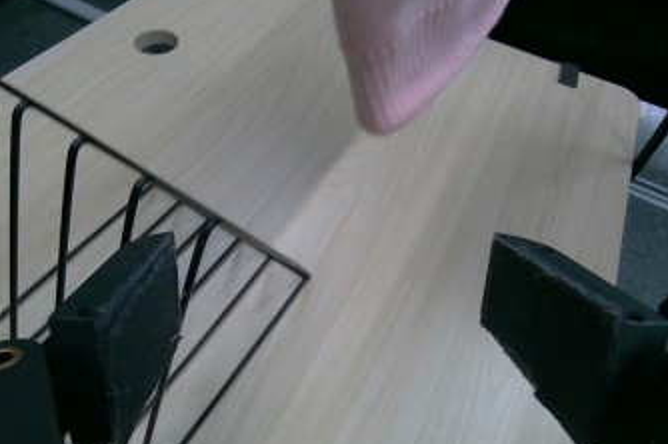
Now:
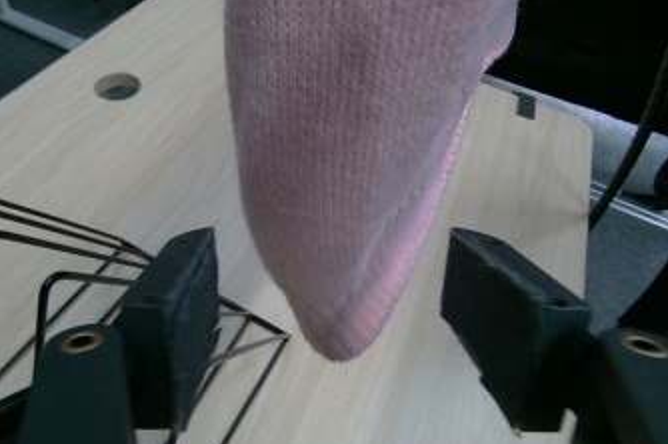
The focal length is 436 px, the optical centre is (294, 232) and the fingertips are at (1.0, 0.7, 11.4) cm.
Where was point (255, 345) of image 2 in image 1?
[274, 282]
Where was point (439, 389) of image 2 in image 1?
[459, 336]
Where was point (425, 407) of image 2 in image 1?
[443, 352]
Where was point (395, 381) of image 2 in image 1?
[414, 325]
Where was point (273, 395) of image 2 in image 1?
[289, 330]
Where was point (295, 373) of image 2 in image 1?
[313, 310]
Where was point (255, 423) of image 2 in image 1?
[269, 354]
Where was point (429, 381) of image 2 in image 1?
[449, 328]
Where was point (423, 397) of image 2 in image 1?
[442, 342]
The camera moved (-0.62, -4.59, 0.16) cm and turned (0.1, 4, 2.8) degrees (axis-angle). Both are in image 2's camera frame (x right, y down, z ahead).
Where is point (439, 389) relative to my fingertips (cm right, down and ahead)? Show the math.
Same point in image 1: (459, 336)
Lens distortion: small
With the camera's turn undone = (459, 336) rotated by (-0.1, -4, -2.8) degrees = (430, 327)
Disparity in y = 327 - 389 = -62 px
Pixels from centre = 327 - 232 = 95 px
Depth = (focal length · move down - pixels from centre · move ahead) / disparity = (436 · (-4.59) - 95 · 0.16) / (-62) = (-2001.24 - 15.2) / (-62) = -2016.44 / (-62) = 32.5 cm
Right of the camera = (x - centre x) · depth / focal length = (439 - 294) · 32.5 / 436 = 10.8 cm
Down from the camera = (y - centre y) · depth / focal length = (389 - 232) · 32.5 / 436 = 11.7 cm
From the fingertips = (right, down, depth) - fingertips = (10.8, 11.7, 32.5) - (1.0, 0.7, 11.4) = (9.8, 11.0, 21.1) cm
If I closed now, would that point be between the fingertips? no
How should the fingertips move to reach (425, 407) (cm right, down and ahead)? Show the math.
Same point in image 1: (443, 352)
Lens distortion: small
With the camera's turn undone = (443, 352) rotated by (-0.1, -4, -2.8) degrees = (415, 344)
Disparity in y = 344 - 407 = -63 px
Pixels from centre = 344 - 232 = 112 px
Depth = (focal length · move down - pixels from centre · move ahead) / disparity = (436 · (-4.59) - 112 · 0.16) / (-63) = (-2001.24 - 17.92) / (-63) = -2019.16 / (-63) = 32.1 cm
Right of the camera = (x - centre x) · depth / focal length = (425 - 294) · 32.1 / 436 = 9.6 cm
Down from the camera = (y - centre y) · depth / focal length = (407 - 232) · 32.1 / 436 = 12.9 cm
From the fingertips = (right, down, depth) - fingertips = (9.6, 12.9, 32.1) - (1.0, 0.7, 11.4) = (8.6, 12.2, 20.7) cm
If I closed now, would that point be between the fingertips? no
